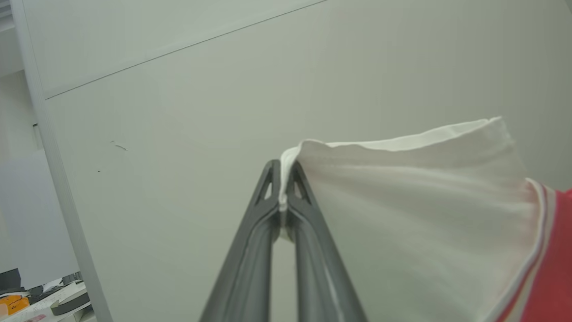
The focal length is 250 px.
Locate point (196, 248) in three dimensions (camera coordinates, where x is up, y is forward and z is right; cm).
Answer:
(-17.0, 47.9, -17.5)

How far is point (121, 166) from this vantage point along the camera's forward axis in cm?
45.4

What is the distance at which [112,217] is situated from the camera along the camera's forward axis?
1.503 ft

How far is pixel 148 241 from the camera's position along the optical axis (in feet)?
1.525

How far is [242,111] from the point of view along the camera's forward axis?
46.3 cm

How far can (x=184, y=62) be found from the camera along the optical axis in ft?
1.476

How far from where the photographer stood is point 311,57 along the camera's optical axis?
0.463 m

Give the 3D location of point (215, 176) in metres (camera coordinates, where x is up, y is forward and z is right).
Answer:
(-0.030, 0.475, -0.136)

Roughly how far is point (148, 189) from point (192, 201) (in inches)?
3.37

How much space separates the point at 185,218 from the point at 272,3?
44.2 cm

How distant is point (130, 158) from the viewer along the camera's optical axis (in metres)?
0.455

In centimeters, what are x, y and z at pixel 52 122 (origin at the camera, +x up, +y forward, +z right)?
(7.7, 45.2, -46.4)

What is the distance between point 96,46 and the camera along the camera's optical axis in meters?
0.443

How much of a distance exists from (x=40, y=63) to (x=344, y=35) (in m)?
0.610

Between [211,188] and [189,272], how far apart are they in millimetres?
173

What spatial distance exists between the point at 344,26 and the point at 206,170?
0.378 metres

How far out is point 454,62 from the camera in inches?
18.80

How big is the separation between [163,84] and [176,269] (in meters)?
0.358
